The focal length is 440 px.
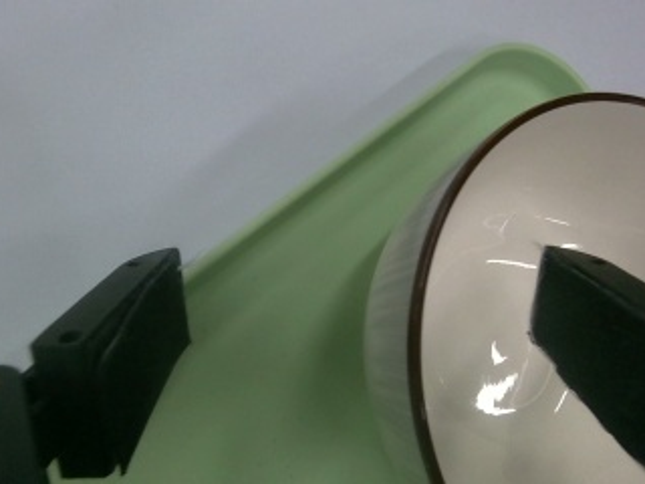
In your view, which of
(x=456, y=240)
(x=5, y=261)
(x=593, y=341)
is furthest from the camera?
(x=456, y=240)

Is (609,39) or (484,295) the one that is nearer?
(484,295)

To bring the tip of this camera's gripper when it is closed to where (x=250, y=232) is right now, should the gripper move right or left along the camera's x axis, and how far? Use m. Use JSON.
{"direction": "left", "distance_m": 0.028}

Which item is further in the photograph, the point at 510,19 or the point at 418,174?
the point at 510,19

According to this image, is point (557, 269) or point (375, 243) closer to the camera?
point (557, 269)

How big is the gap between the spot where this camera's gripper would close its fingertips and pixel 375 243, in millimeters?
31

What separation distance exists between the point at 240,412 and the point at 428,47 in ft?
0.470

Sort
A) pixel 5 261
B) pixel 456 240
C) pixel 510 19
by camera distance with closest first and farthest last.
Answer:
pixel 5 261
pixel 456 240
pixel 510 19

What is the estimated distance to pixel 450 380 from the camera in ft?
0.433

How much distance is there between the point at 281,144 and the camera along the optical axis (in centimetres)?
14.1

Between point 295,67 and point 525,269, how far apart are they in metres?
0.105

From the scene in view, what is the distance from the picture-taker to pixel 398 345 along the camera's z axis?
7.4cm

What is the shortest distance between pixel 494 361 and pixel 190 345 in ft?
0.311

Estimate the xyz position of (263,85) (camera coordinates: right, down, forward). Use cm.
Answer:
(-1.9, -5.1, 14.1)

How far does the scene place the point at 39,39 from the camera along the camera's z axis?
0.399ft

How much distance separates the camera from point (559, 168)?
4.69 inches

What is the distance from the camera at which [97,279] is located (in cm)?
11.8

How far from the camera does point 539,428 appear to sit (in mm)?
142

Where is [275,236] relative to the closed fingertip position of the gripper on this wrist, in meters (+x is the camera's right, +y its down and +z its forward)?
(-0.022, -0.009, 0.017)

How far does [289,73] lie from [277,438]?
0.373 ft

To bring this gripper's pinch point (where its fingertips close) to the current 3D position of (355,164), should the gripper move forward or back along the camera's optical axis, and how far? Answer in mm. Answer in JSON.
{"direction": "forward", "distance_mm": 27}

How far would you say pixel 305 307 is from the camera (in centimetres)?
13.1

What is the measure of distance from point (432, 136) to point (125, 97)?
0.101 meters

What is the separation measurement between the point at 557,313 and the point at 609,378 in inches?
0.66

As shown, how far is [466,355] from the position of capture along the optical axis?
5.38 inches

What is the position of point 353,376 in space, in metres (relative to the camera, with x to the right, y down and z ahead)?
(0.009, 0.041, 0.133)

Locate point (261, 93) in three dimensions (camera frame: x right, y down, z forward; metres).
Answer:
(-0.020, -0.048, 0.141)
